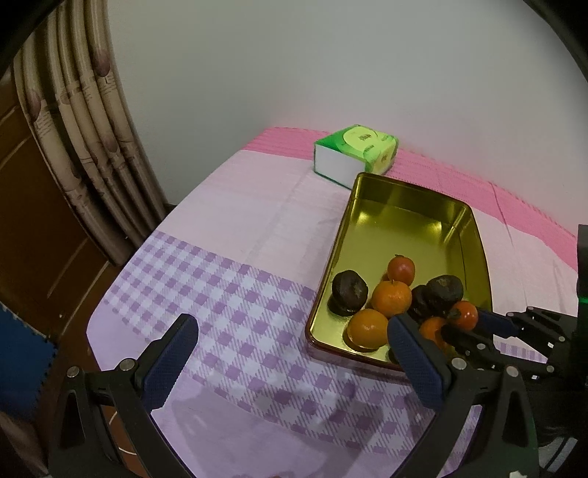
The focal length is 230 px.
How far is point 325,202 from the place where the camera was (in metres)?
0.322

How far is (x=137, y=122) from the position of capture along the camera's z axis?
669 mm

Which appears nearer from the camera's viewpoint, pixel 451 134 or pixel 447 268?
pixel 447 268

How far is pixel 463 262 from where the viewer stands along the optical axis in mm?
240

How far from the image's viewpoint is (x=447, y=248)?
26.0cm

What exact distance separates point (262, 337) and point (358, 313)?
3.65 inches

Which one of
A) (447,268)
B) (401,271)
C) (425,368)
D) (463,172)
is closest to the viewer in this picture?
(425,368)

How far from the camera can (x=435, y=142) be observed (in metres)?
0.382

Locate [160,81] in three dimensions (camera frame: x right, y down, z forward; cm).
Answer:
(-43.9, -55.7, 49.0)

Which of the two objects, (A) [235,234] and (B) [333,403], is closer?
(B) [333,403]

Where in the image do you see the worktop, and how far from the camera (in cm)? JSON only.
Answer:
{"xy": [235, 294], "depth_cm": 23.3}

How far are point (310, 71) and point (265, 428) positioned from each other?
59.4cm

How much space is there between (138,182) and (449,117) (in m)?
1.165

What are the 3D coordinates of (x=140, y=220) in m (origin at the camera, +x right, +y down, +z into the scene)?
(-0.747, -0.144, 0.916)

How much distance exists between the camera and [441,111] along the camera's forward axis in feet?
1.068

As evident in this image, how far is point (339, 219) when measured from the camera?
0.983 ft

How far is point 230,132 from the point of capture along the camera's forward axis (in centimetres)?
58.6

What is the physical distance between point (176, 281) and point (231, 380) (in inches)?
5.38
